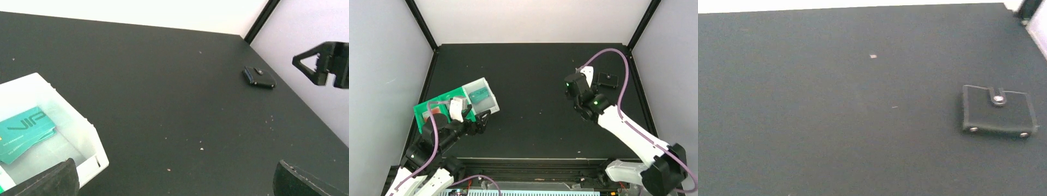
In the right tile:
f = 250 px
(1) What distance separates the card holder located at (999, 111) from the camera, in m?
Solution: That's 0.384 m.
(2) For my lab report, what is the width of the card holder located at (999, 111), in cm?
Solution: Looks like 11.1 cm.
